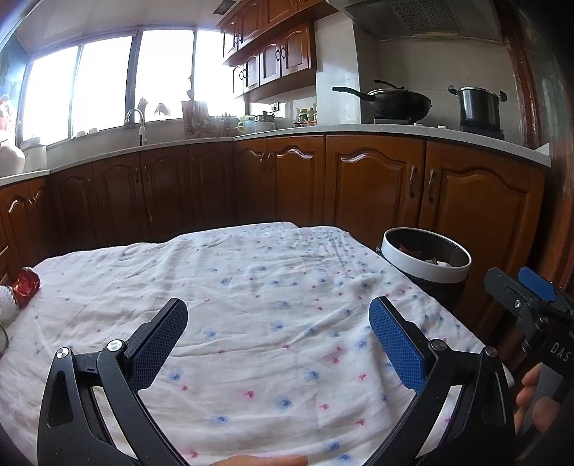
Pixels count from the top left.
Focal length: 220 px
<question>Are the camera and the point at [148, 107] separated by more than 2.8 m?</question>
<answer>Nope</answer>
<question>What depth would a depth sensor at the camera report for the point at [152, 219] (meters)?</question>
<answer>1.376 m</answer>
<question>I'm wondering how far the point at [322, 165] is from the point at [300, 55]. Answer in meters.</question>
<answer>0.923 m</answer>
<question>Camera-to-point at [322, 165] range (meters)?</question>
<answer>0.957 m</answer>
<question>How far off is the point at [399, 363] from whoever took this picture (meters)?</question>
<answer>0.070 m</answer>
